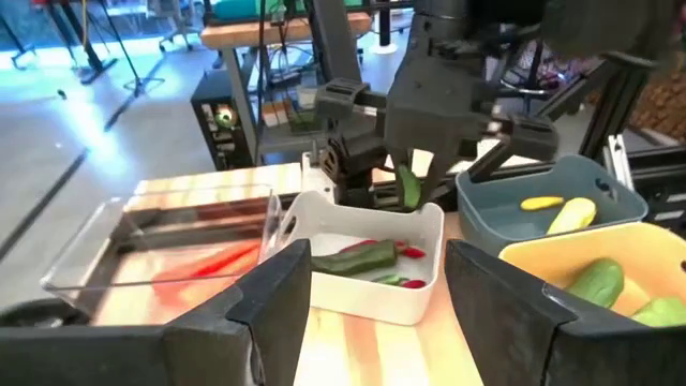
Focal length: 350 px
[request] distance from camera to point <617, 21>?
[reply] 16.7 centimetres
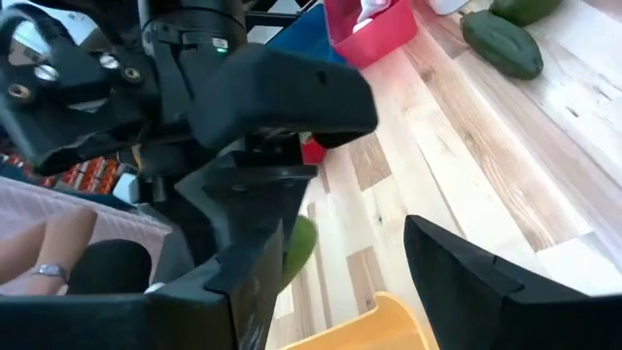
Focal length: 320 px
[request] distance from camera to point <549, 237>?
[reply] 26.3 centimetres
